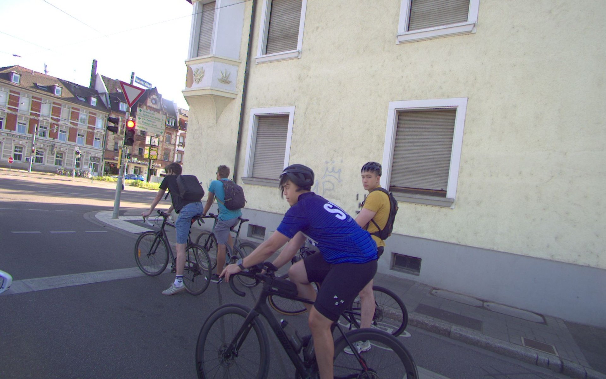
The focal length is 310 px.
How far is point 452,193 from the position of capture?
20.0 feet

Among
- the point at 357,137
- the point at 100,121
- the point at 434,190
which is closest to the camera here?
the point at 434,190

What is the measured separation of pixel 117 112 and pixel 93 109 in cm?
426

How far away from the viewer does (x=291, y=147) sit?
8108 mm

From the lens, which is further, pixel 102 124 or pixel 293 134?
pixel 102 124

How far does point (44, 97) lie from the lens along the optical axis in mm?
46298

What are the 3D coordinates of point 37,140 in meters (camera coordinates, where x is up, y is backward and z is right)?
(8.26, -46.39, -39.84)

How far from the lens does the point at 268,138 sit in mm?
8729

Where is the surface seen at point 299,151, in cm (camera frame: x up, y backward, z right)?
(116, -799, -14)

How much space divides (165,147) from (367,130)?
65.4 metres

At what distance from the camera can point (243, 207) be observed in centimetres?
502

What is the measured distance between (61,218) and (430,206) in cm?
1001

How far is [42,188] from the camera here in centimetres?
1779

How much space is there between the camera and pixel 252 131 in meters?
8.85

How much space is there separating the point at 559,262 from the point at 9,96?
61.2m

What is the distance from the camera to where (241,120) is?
8.94 metres

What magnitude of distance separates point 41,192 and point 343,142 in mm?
16144

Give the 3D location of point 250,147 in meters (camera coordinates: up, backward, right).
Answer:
(1.37, -8.86, -1.54)

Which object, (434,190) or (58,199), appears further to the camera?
(58,199)

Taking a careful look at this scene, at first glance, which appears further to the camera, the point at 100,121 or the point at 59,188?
the point at 100,121

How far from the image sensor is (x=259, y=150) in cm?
887

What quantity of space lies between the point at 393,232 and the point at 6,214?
1024 centimetres

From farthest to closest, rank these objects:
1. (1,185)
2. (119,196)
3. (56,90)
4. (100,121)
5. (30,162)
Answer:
(100,121) → (56,90) → (30,162) → (119,196) → (1,185)
